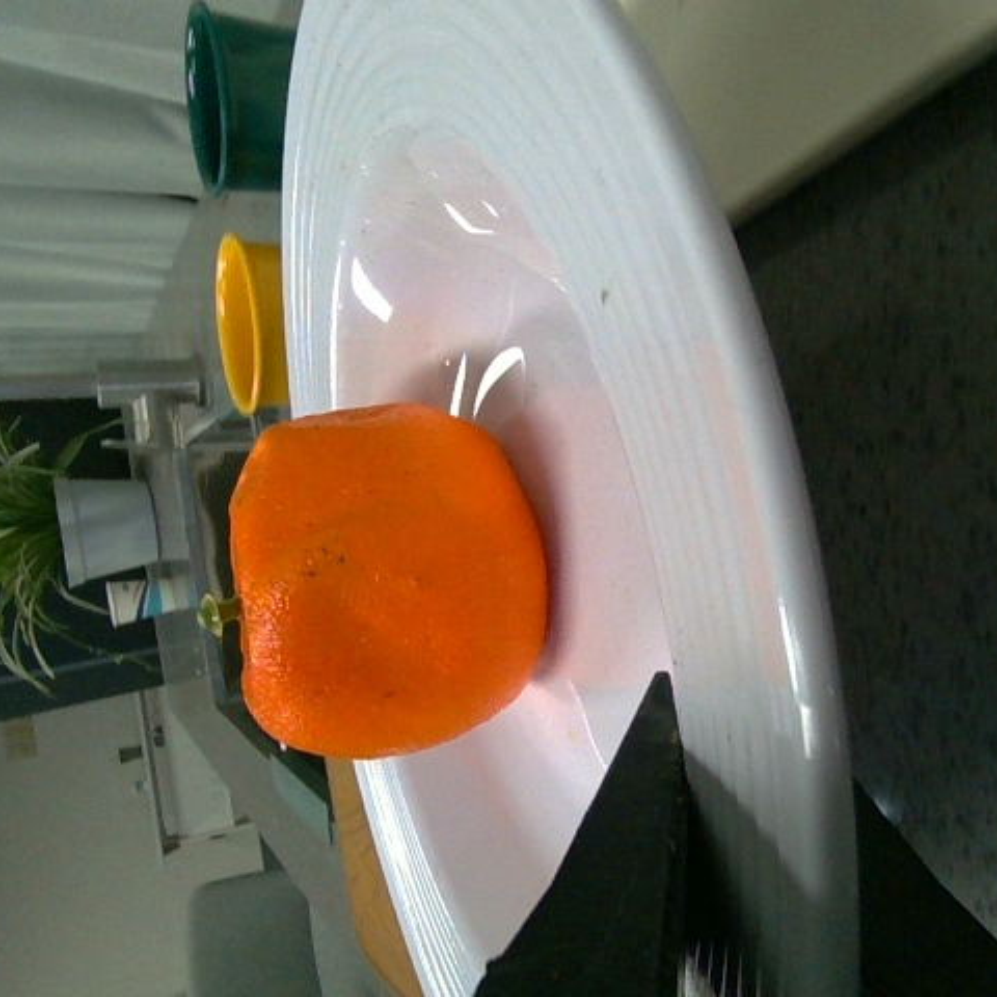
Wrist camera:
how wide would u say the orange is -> 5.8 centimetres
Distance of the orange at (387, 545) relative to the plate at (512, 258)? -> 5.8 centimetres
